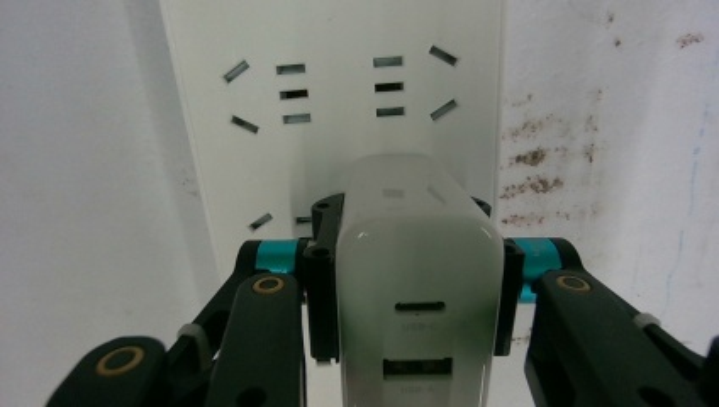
Of the spot at (x=33, y=299) and the white charger at (x=416, y=287), the more distant from the viewpoint is the spot at (x=33, y=299).
Of the two, the spot at (x=46, y=326) and the spot at (x=463, y=33), the farther is the spot at (x=46, y=326).
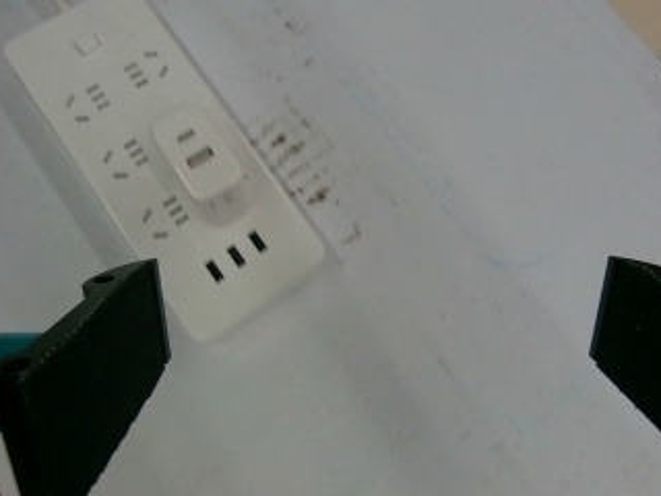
Of the spot at (x=484, y=120) and the power strip at (x=149, y=156), the more distant from the viewpoint is the spot at (x=484, y=120).
Of the two, the spot at (x=36, y=34) and the spot at (x=639, y=120), the farther is the spot at (x=639, y=120).
